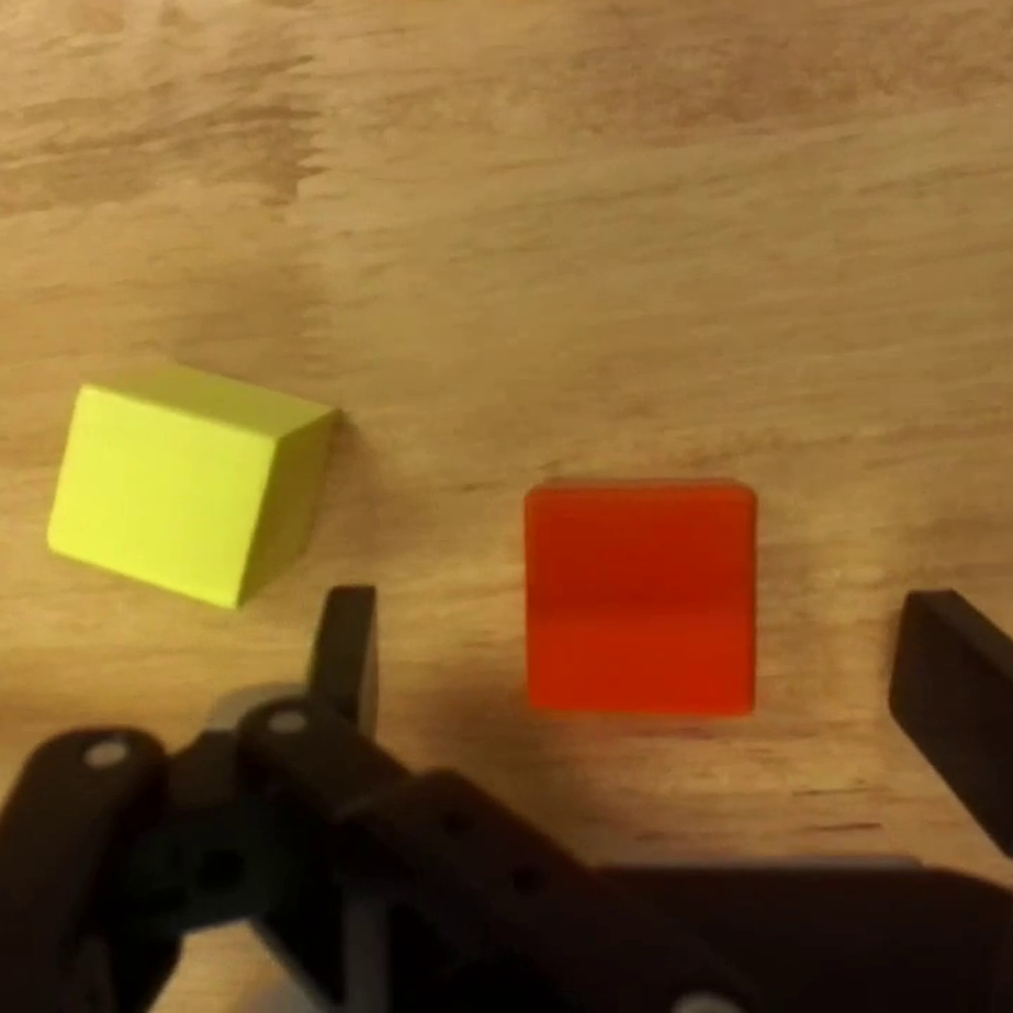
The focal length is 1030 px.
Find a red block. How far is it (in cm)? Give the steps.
Location: (640, 604)
Edge pixels: (640, 481), (640, 714)
Size in pixels = 714 - 481 = 233 px
Actual size ~ 3.3 cm
Depth = focal length * actual size / size in pixels = 1030 * 3.3 / 233 = 14.6 cm
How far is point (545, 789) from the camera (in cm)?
18.1
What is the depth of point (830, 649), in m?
0.17
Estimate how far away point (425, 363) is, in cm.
17.9
